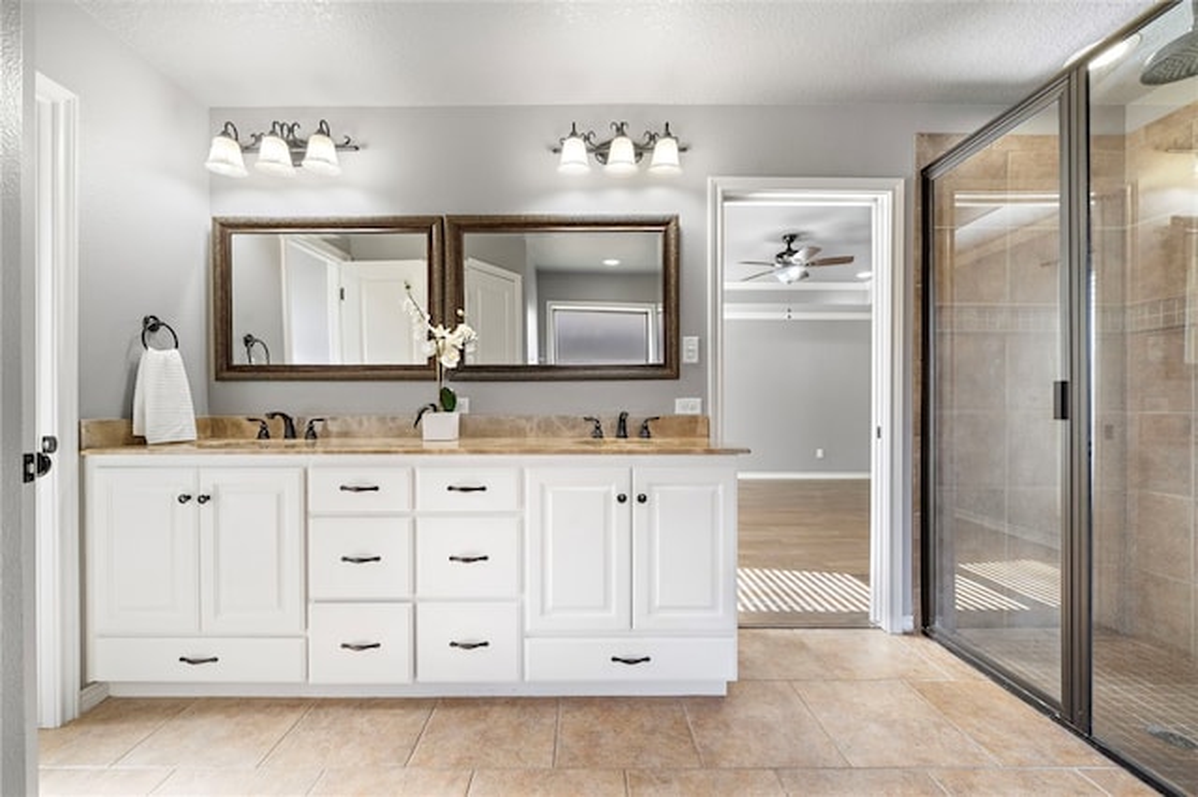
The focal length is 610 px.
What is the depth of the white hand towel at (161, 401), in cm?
237.9
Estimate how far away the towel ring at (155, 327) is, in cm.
245.2
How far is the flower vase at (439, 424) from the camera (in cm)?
255.1
